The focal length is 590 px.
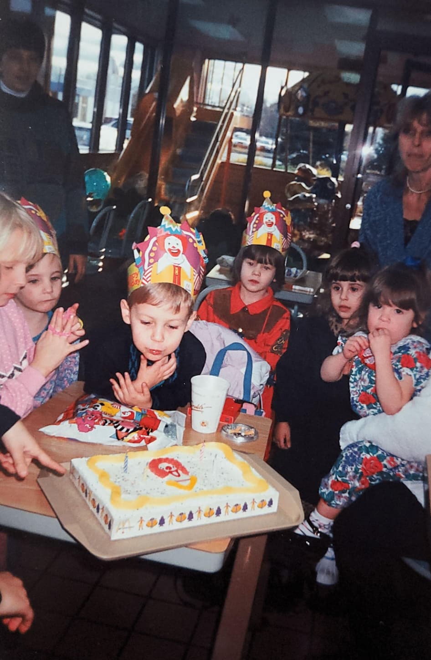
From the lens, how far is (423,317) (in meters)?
1.62

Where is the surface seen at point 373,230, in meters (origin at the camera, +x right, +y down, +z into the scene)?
(0.51, -0.32, 1.91)

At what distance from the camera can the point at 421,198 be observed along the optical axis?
1757mm

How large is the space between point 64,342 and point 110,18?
0.93 metres

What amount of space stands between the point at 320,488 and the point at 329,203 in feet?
4.32

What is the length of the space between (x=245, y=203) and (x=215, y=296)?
1.62 feet

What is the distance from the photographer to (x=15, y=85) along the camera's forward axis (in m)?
1.50

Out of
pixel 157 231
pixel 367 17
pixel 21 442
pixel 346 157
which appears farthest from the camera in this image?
pixel 346 157

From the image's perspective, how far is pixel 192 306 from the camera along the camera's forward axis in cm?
151

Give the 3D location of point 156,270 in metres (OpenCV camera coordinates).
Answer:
(-0.14, -0.14, 1.43)

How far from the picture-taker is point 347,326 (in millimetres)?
1752

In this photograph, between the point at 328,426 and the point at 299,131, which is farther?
the point at 299,131

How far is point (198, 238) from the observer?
1.51 m

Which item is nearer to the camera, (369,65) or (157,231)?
(157,231)

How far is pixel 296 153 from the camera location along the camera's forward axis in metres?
2.36

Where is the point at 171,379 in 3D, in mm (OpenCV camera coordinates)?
(-117, 133, 1599)

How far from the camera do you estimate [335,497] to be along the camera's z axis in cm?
175

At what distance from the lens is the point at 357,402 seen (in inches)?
67.9

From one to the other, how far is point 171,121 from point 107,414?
3.94 ft

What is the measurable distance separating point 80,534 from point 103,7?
1.43 meters

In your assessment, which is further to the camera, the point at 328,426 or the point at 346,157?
the point at 346,157

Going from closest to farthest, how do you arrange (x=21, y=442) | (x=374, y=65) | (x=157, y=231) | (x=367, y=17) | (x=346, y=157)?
(x=21, y=442)
(x=157, y=231)
(x=367, y=17)
(x=374, y=65)
(x=346, y=157)

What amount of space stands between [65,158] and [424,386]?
119 cm
